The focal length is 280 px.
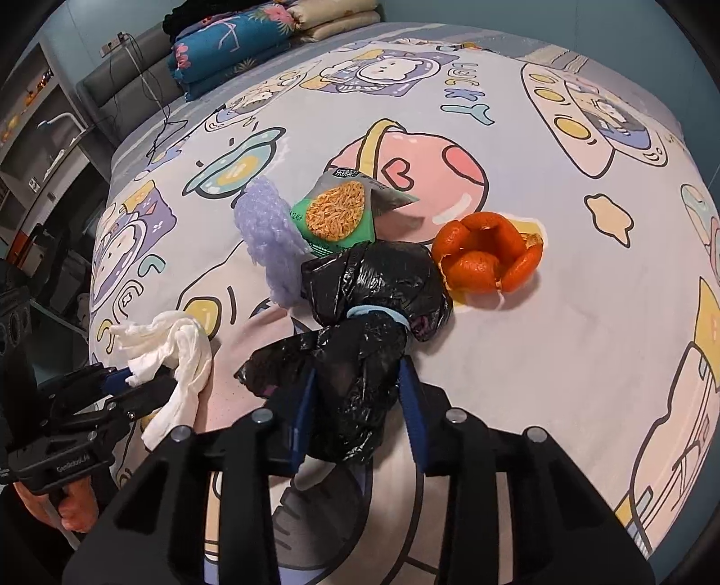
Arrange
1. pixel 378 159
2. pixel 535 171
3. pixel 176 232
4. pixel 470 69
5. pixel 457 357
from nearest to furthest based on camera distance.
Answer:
pixel 457 357
pixel 535 171
pixel 378 159
pixel 176 232
pixel 470 69

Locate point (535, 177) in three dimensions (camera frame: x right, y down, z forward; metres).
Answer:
(0.150, -0.098, 0.186)

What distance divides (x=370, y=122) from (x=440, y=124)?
0.272 ft

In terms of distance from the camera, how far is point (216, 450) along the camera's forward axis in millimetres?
63

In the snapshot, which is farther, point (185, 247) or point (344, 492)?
point (185, 247)

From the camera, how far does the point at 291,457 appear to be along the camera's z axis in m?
0.063

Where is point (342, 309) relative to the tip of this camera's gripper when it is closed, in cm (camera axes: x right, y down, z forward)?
(-1.0, -2.8, 0.2)

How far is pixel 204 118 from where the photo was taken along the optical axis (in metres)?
0.635

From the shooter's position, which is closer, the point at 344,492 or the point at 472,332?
the point at 344,492

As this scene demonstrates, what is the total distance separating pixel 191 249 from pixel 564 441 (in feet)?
1.099

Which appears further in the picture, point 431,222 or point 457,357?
point 431,222

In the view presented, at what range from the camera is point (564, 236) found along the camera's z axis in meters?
0.154

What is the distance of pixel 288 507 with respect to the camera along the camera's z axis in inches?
4.44

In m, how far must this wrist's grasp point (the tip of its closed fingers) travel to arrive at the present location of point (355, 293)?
0.036

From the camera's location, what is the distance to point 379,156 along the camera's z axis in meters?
0.241

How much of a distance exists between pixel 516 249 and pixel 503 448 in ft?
0.353

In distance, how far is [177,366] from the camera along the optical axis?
0.516 ft

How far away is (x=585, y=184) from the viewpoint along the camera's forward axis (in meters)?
0.166

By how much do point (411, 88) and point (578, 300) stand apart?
0.358 m

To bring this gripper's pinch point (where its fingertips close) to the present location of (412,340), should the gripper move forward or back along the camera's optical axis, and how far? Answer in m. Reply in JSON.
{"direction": "forward", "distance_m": 0.023}

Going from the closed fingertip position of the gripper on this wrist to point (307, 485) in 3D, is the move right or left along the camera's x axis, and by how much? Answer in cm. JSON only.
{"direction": "left", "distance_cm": 2.9}

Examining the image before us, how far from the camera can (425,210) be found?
19.7cm

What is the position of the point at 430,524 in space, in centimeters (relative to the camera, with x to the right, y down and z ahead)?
(3.4, 11.2, 9.6)

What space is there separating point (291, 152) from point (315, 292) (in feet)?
0.741

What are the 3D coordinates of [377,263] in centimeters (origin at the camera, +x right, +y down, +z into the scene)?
(0.8, -1.4, 13.5)

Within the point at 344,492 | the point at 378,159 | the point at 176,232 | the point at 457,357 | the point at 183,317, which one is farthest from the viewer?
the point at 176,232

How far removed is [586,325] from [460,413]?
0.114 metres
